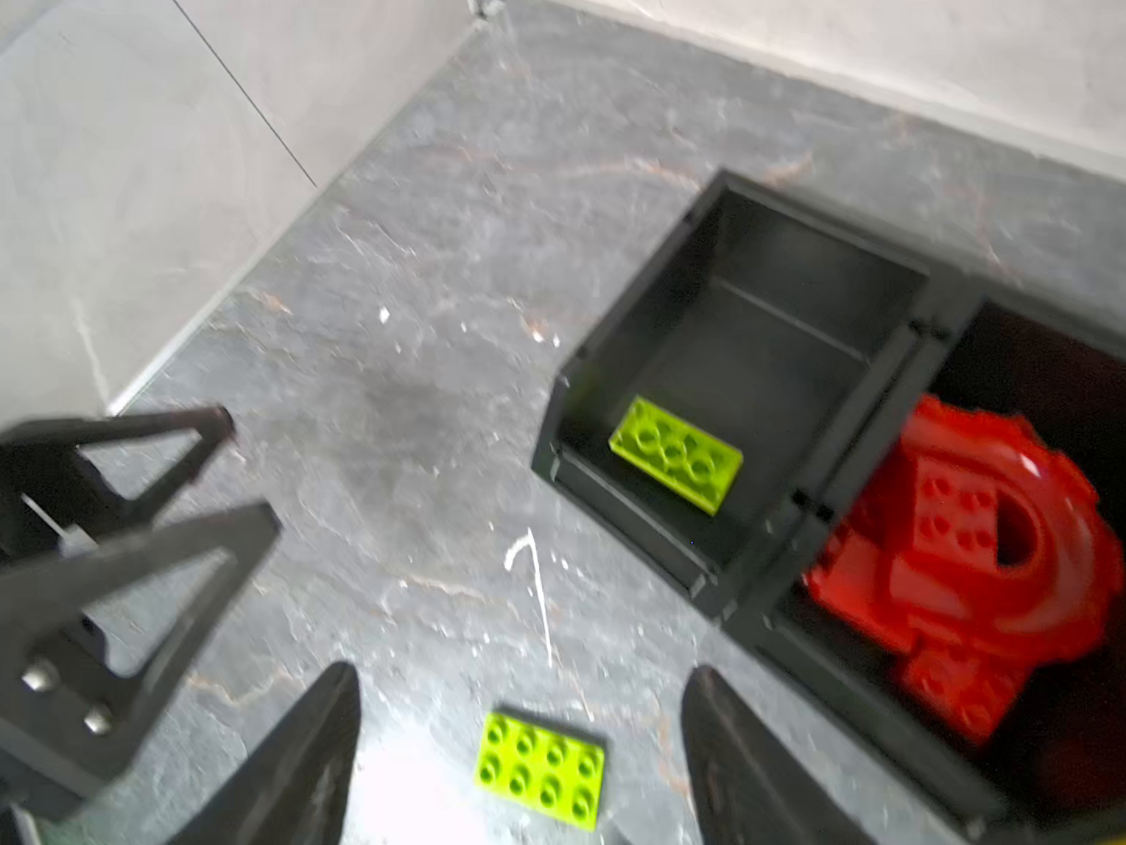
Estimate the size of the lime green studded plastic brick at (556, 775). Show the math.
Physical size ≈ 6.3 cm
Endpoints: (480, 750), (600, 790)
Size in the image = √((600 − 480)² + (790 − 750)²) = 126 px
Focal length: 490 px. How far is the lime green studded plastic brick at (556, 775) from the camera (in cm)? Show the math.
Distance = focal length × physical size ÷ size in the image = 490 × 6.3 ÷ 126 = 24.5 cm
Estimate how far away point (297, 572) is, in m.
0.332
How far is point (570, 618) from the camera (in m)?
0.280
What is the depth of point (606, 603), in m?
0.278
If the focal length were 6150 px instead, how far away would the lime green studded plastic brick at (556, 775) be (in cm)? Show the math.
Distance = focal length × physical size ÷ size in the image = 6150 × 6.3 ÷ 126 = 307.5 cm
